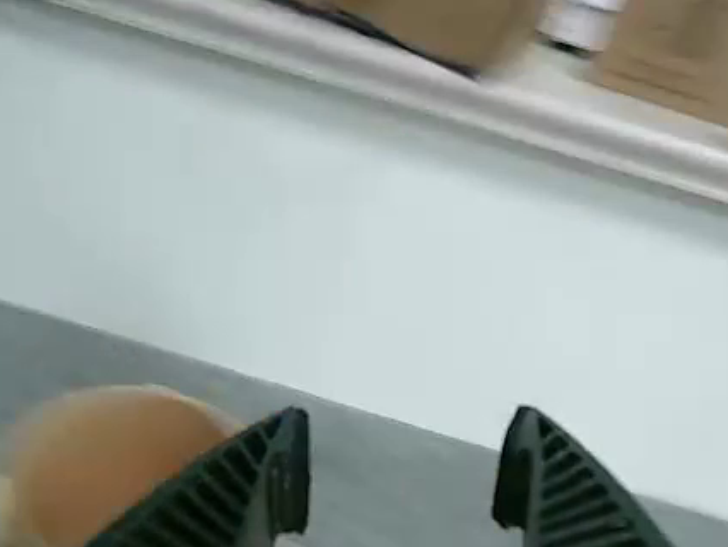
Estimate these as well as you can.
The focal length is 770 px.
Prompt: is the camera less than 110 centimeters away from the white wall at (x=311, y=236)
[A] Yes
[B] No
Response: A

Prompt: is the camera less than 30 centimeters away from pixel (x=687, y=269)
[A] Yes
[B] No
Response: B

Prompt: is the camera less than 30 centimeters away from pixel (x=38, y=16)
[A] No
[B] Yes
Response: A

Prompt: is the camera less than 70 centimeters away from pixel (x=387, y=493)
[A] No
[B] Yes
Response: B

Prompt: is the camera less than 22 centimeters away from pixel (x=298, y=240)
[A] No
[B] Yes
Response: A

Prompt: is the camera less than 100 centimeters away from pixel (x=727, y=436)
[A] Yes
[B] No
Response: A

